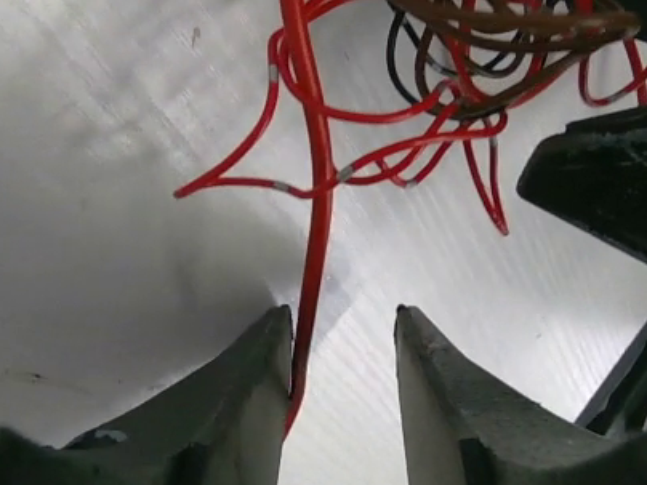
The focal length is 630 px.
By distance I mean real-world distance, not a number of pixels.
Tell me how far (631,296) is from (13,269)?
26.2cm

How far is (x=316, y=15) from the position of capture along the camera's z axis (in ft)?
0.407

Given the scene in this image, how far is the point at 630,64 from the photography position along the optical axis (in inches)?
8.07

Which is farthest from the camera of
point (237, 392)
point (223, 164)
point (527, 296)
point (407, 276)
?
point (527, 296)

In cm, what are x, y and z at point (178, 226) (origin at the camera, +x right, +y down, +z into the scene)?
(-2.8, -0.3, 12.4)

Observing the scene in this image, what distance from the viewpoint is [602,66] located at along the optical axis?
0.197 m

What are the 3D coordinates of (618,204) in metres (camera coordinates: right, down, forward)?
(0.046, -0.006, 0.096)

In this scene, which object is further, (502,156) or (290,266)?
(502,156)

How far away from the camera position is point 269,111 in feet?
0.398

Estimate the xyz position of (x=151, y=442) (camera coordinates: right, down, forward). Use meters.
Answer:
(-0.020, 0.023, 0.072)

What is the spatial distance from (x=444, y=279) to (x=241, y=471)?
4.54 inches

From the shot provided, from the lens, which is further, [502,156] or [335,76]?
[502,156]

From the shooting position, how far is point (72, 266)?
0.371 ft

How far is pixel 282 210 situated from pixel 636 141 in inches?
2.87

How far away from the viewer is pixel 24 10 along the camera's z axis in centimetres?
9.4

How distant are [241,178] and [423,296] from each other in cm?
7.6

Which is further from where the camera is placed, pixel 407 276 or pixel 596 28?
pixel 407 276

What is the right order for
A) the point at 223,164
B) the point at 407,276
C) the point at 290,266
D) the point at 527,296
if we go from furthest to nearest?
the point at 527,296
the point at 407,276
the point at 290,266
the point at 223,164

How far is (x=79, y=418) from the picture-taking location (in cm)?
12.5

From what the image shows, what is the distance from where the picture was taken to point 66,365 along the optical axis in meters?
0.120

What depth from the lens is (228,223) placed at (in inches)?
5.14

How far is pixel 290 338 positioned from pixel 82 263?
4.8 cm

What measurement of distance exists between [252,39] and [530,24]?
5.0 cm
